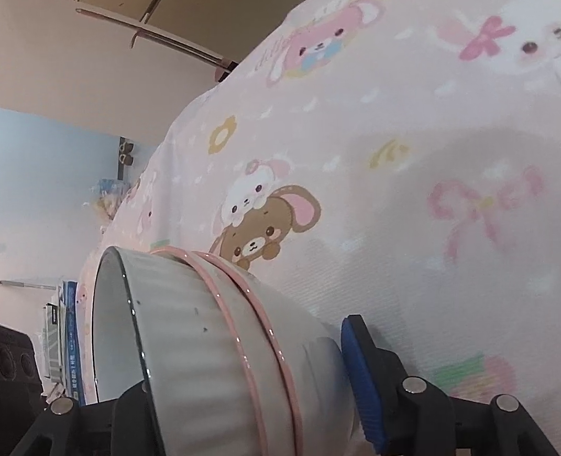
(1) dist point (510, 152) to point (67, 127) in centimetres?
Solution: Close to 377.0 cm.
(2) For point (40, 140) and point (257, 384), how much farther from the camera is the first in centimetres?
Solution: That's about 244.5 cm.
(3) Who is nearer to the camera, point (85, 106) or point (425, 68)?
Solution: I'd say point (425, 68).
(4) 6 cm — is point (335, 178) closer than that to the camera?
Solution: Nope
(5) Estimate the true distance between point (425, 68) and point (257, 384). In centimetres, please.
Solution: Just about 13.9 cm.
(6) What is the depth value of point (67, 127) in centimetres?
Solution: It's 280.9 cm away.
(7) How far is point (510, 152) from where the picture was taken in centimetres?
Solution: I'd estimate 9.1 cm.
